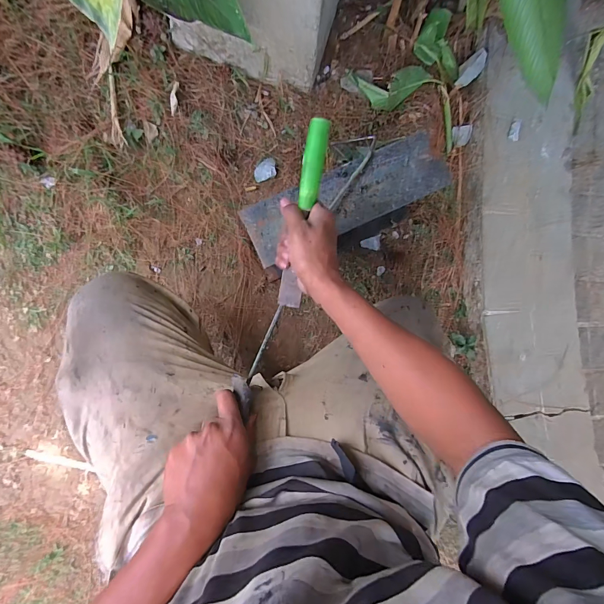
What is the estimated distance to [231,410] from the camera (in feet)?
1.31

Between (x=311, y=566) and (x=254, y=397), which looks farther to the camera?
(x=254, y=397)

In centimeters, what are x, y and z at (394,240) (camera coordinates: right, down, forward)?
(20.4, -13.5, 74.9)

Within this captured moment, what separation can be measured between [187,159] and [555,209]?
0.77 meters

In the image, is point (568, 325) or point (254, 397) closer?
point (254, 397)

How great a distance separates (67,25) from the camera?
25.97 inches

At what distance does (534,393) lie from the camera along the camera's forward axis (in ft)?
2.25

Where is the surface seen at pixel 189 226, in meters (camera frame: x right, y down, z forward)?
(-0.235, -0.157, 0.714)

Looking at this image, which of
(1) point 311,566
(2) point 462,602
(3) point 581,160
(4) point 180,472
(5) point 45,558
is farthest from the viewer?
(3) point 581,160

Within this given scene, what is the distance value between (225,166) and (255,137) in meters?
0.09

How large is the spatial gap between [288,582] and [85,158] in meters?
0.77

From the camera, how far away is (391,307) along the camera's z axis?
24.87 inches

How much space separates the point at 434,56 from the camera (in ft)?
2.38

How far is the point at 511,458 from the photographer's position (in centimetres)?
29.1

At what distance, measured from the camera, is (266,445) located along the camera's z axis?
42.4cm

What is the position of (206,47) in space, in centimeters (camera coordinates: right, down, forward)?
(-18.9, -50.5, 67.9)

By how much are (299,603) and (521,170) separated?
797 mm

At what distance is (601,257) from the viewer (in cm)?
85.7

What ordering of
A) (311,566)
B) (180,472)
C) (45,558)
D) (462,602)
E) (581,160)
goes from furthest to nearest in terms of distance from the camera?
1. (581,160)
2. (45,558)
3. (180,472)
4. (311,566)
5. (462,602)

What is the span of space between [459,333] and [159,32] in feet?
2.87

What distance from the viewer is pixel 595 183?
2.812 feet

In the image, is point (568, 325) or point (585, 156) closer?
point (568, 325)

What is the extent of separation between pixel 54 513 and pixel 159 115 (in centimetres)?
83.2
